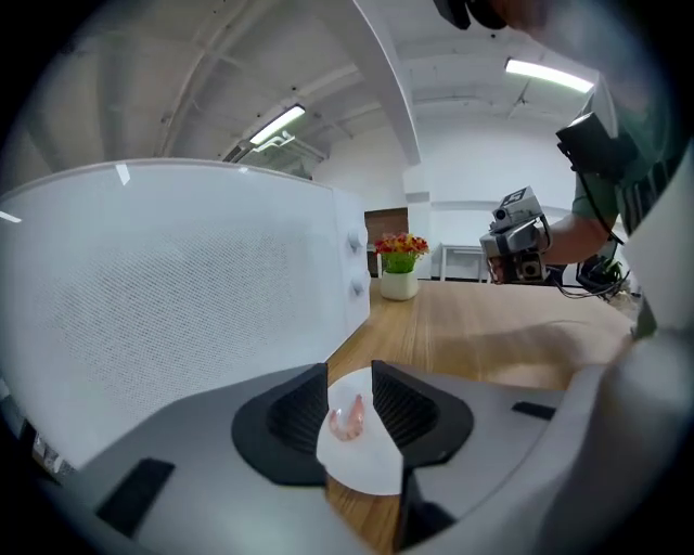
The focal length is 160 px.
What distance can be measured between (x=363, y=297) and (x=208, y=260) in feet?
0.844

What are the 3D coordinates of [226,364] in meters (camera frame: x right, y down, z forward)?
(-0.090, 0.062, 0.096)

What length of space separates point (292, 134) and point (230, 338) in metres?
3.403

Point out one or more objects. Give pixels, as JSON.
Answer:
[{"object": "plate", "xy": [369, 468]}]

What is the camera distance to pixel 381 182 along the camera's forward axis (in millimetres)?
2882

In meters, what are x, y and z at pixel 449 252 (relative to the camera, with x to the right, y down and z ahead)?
(1.760, -0.512, 2.600)

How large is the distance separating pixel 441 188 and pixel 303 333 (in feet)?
10.627

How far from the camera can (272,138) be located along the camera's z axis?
2.096 m

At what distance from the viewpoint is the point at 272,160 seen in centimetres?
335.5

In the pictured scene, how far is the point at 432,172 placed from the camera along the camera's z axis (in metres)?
2.373

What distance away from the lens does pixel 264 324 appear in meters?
0.128

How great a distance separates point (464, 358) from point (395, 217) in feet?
10.691

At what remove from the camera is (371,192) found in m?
3.030

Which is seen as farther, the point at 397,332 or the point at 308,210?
the point at 397,332

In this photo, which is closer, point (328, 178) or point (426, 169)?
point (426, 169)

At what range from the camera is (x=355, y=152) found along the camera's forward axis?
2.875 metres

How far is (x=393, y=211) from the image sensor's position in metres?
3.049

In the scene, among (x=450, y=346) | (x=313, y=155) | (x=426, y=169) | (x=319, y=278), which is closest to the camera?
(x=319, y=278)
